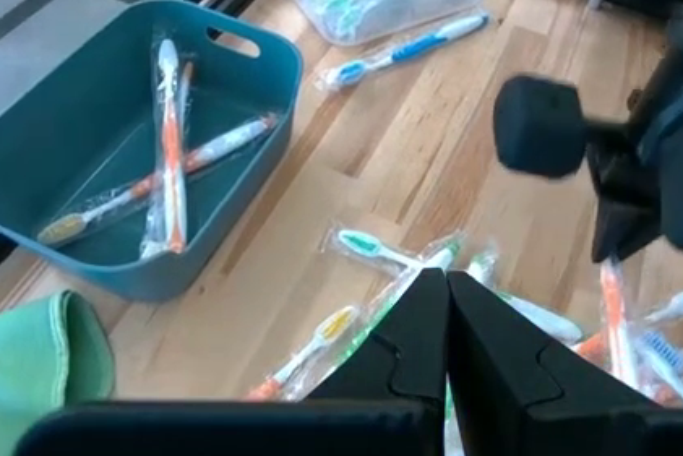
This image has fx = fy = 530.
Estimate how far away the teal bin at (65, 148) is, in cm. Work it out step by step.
Physical size ≈ 15.2 cm
Edge pixels: (50, 73), (246, 206)
Size in the image = √((246 − 50)² + (206 − 73)²) = 237 px
Depth = focal length × physical size / size in the image = 530 × 15.2 / 237 = 34.0 cm
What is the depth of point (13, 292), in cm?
33.8
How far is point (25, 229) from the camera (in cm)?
33.5
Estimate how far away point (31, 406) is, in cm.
28.5
